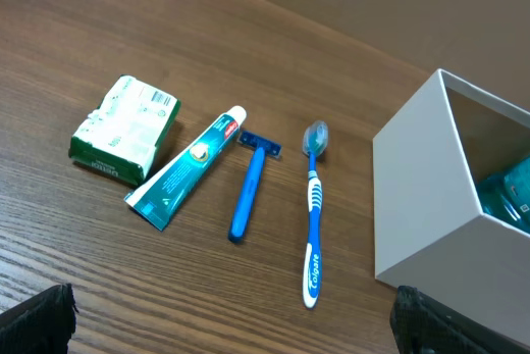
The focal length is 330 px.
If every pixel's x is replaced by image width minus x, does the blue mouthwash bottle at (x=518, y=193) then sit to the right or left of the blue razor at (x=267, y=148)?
left
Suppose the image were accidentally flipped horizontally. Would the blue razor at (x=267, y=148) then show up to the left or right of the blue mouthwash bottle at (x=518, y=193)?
right
